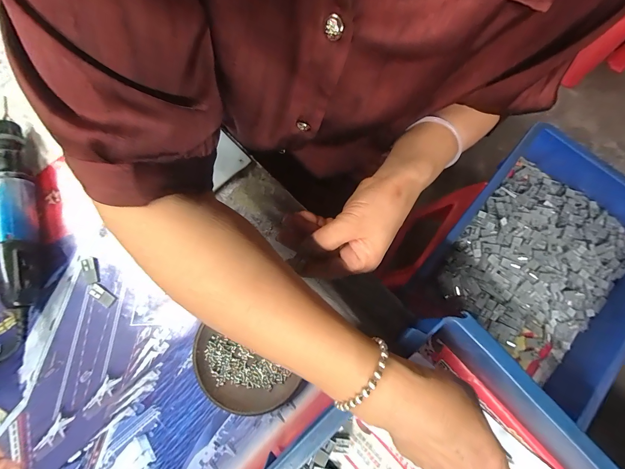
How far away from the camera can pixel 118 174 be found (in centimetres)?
16.2

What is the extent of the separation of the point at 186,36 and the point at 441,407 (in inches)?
10.41

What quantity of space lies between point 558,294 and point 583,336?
0.248 feet

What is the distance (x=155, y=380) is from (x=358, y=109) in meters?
0.334

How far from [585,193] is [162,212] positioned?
0.669 metres

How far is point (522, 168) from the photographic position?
21.02 inches

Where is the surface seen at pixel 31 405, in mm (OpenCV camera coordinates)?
(-287, 175, 300)

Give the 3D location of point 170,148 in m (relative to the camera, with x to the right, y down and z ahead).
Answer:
(-0.078, -0.047, 0.161)

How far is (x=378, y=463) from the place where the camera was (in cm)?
28.5

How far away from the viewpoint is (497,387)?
284 mm

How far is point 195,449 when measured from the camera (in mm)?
293

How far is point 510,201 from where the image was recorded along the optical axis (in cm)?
49.9

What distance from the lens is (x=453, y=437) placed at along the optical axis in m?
0.190

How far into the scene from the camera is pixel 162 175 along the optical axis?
17.5 cm

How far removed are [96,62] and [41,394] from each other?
346 millimetres

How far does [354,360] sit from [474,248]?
0.392 meters

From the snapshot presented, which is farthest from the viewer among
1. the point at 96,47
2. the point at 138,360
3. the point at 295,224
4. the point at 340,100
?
the point at 138,360

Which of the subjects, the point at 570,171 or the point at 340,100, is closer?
the point at 340,100

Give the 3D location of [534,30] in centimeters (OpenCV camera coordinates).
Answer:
(15.8, -14.5, 20.8)

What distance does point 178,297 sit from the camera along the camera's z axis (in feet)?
0.585

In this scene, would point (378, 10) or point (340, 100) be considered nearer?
point (378, 10)

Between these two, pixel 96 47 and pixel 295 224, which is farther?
pixel 295 224

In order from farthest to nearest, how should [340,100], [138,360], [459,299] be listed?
[459,299] > [138,360] > [340,100]
